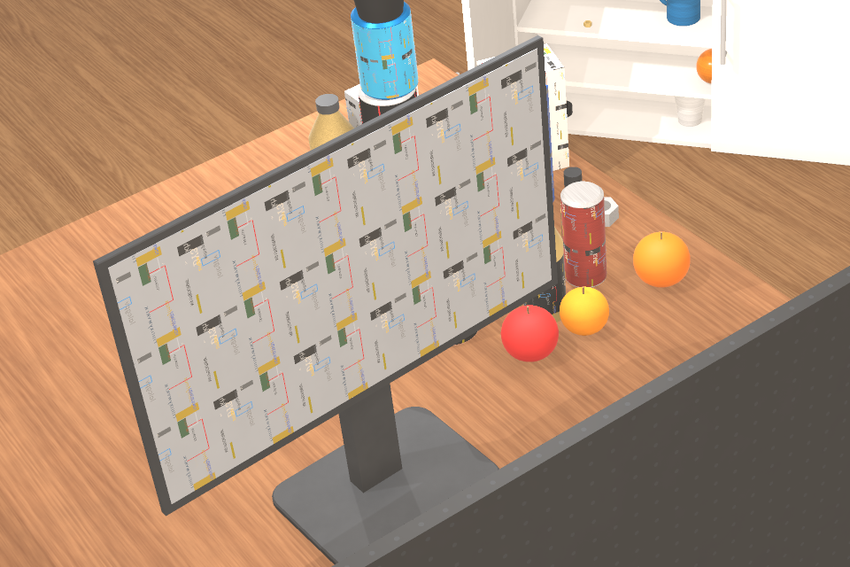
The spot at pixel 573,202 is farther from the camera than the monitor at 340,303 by 0.4 m.
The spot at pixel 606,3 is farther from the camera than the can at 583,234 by 1.8 m.
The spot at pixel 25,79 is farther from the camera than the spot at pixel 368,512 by 2.5 m.
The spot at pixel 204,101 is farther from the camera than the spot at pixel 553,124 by 1.9 m.
